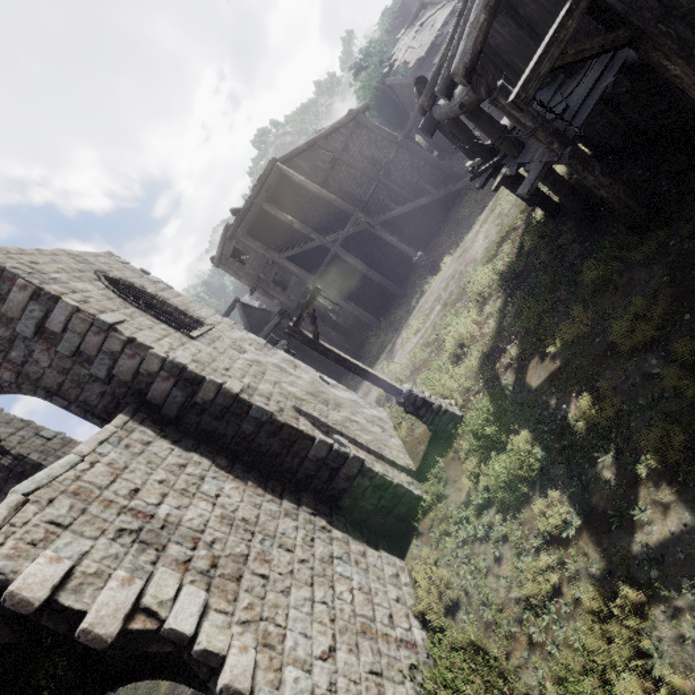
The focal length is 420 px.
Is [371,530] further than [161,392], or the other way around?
[371,530]

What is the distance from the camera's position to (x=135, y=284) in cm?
1257

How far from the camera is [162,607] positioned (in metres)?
5.43

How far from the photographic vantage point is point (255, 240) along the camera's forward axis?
24473 mm

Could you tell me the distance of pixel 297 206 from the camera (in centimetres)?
2599

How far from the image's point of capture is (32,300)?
8.92m

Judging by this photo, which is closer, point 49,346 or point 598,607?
point 598,607

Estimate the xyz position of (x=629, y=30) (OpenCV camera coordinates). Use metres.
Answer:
(2.90, -3.26, 4.12)

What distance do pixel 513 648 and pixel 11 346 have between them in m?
10.9

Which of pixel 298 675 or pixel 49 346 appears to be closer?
pixel 298 675

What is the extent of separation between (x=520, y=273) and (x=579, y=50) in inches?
384

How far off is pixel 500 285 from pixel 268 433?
357 inches

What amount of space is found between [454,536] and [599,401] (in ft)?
13.0

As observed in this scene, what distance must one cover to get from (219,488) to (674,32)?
935 centimetres

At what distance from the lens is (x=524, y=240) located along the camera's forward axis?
14.2 meters

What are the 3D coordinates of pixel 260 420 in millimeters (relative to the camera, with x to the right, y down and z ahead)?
(-1947, 1606, 9640)

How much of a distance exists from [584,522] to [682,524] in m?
1.52

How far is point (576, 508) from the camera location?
6.83 metres

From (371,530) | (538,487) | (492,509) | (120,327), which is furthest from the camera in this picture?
(371,530)

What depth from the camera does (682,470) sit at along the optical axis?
5555 millimetres

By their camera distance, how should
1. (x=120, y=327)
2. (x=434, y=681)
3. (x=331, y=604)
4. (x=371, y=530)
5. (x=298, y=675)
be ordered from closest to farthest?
(x=298, y=675)
(x=434, y=681)
(x=331, y=604)
(x=120, y=327)
(x=371, y=530)

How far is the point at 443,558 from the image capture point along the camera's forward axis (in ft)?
28.6

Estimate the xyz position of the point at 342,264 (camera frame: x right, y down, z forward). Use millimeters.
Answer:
(-305, -5385, 26801)
